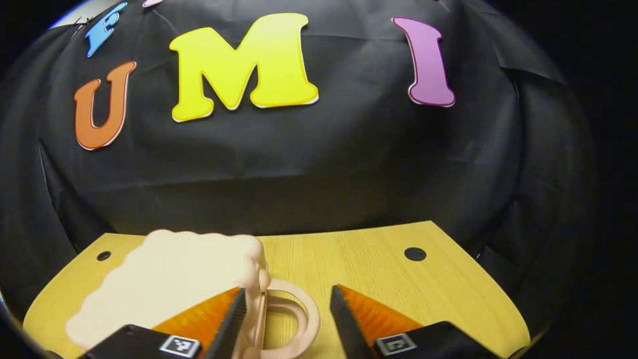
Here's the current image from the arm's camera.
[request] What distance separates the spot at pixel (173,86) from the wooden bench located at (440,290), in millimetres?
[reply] 748
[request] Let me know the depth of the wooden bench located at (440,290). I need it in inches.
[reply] 11.5
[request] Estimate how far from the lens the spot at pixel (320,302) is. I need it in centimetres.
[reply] 29.2
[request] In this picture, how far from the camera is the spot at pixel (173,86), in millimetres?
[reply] 363
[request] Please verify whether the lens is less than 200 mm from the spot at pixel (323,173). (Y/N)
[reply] N.
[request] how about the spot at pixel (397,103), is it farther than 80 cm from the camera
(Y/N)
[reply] N.
